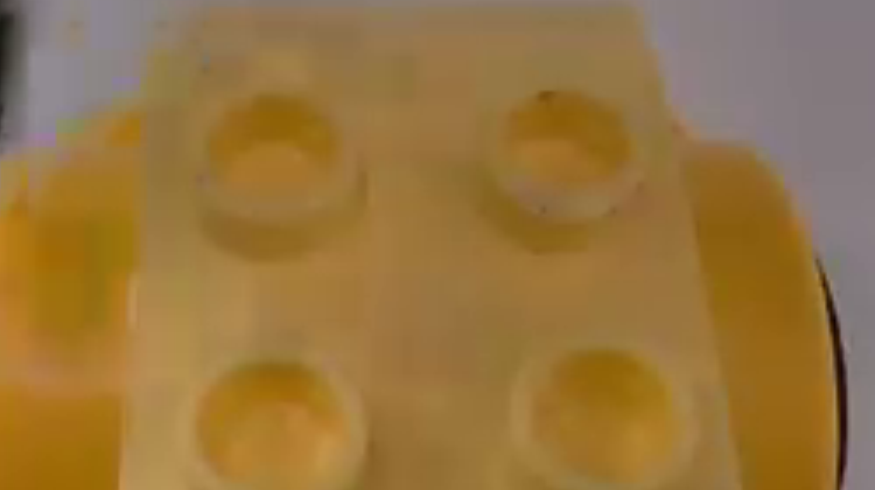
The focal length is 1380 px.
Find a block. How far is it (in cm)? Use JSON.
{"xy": [425, 390], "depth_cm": 7.2}
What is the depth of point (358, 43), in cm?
8.4
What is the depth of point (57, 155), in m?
0.090
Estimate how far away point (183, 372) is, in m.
0.073
